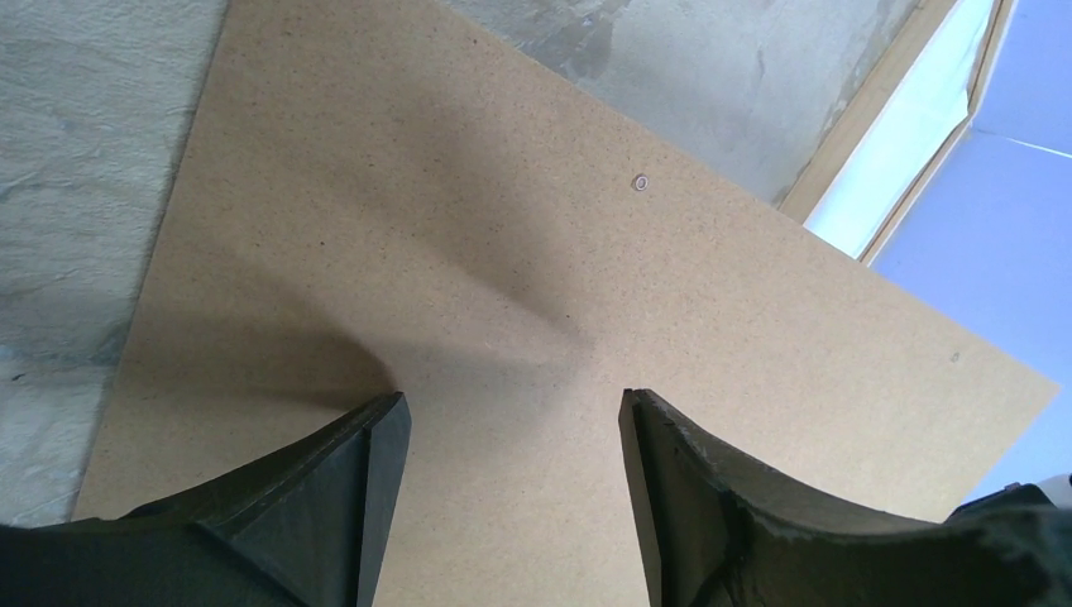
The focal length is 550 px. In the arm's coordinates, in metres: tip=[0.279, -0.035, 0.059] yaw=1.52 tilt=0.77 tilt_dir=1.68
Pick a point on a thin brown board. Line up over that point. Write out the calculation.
Thin brown board: at (415, 243)
Going straight down, the gripper lands at: (474, 365)
Gap right in the picture: about -0.006 m
Gap up in the picture: about 0.039 m
Picture right, in the arm's axes = (cos(yaw), sin(yaw)) = (cos(1.52), sin(1.52)) = (0.051, 0.999)
Picture up, in the arm's axes = (-sin(yaw), cos(yaw)) = (-0.999, 0.051)
Move = gap right * picture right + gap up * picture up = -0.006 * (0.051, 0.999) + 0.039 * (-0.999, 0.051) = (-0.039, -0.004) m
New position = tip + move = (0.279, -0.035) + (-0.039, -0.004) = (0.240, -0.039) m
Distance to move = sqrt((-0.039)^2 + (-0.004)^2) = 0.039 m
Lined up before the move (within 0.02 m)? 0.039 >= 0.02, so no
